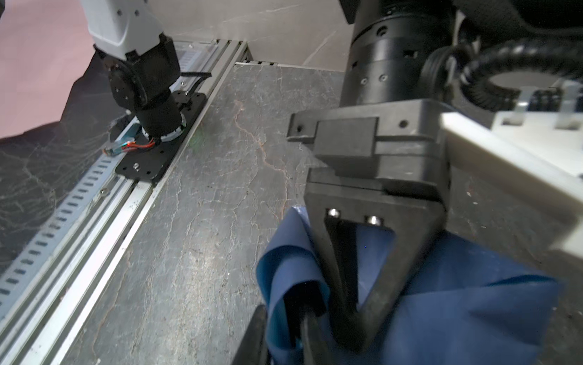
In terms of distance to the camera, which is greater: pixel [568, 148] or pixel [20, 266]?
pixel [20, 266]
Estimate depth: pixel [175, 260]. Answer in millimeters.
285 millimeters
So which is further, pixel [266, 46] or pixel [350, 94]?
pixel [266, 46]
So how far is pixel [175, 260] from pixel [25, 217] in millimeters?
229 millimeters
